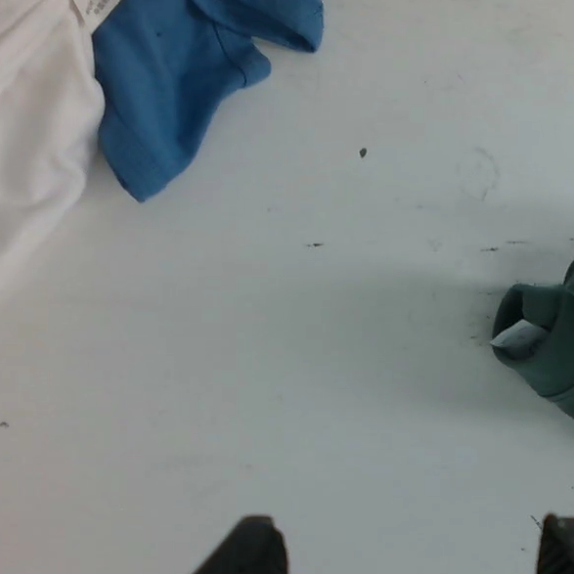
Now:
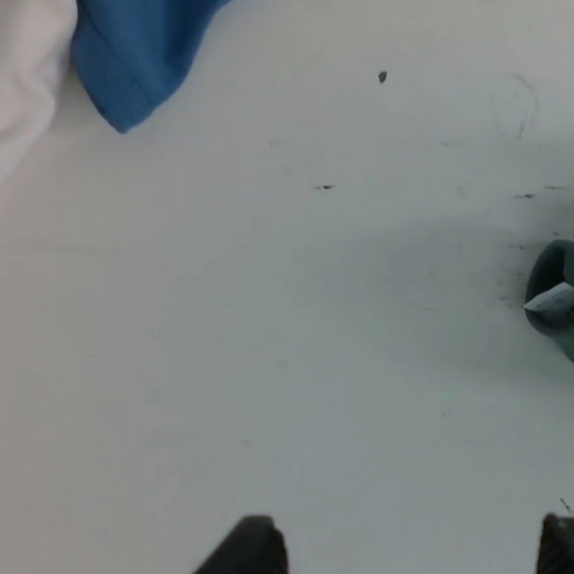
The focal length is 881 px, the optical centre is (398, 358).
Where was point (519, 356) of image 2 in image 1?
[489, 389]
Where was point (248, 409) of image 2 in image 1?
[249, 437]
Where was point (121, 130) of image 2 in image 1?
[141, 200]
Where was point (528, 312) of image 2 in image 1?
[494, 348]
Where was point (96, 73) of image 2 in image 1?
[119, 153]
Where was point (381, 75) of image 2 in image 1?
[362, 151]
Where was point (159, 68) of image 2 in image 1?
[173, 148]
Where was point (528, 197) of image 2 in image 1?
[492, 250]
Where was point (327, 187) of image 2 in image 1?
[316, 245]
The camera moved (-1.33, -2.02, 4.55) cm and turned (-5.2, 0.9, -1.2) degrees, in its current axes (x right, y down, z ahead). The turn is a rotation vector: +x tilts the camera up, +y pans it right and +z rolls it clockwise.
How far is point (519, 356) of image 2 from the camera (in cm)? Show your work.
In image 1: (489, 389)
Lens distortion: small
Corrected for the turn = (489, 389) rotated by (5.2, -0.9, 1.2) degrees = (475, 311)
Disparity in y = 311 − 356 = -45 px
Pixels from centre = 311 − 358 = -47 px
Depth = (focal length × move down − pixels from centre × move ahead) ÷ disparity = (881 × (-2.02) − (-47) × 4.55) ÷ (-45) = (-1779.62 − (-213.85)) ÷ (-45) = -1565.77 ÷ (-45) = 34.8 cm
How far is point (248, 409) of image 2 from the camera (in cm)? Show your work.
In image 1: (249, 437)
Lens distortion: small
Corrected for the turn = (249, 437) rotated by (5.2, -0.9, 1.2) degrees = (235, 354)
Disparity in y = 354 − 409 = -55 px
Pixels from centre = 354 − 358 = -4 px
Depth = (focal length × move down − pixels from centre × move ahead) ÷ disparity = (881 × (-2.02) − (-4) × 4.55) ÷ (-55) = (-1779.62 − (-18.2)) ÷ (-55) = -1761.42 ÷ (-55) = 32.0 cm
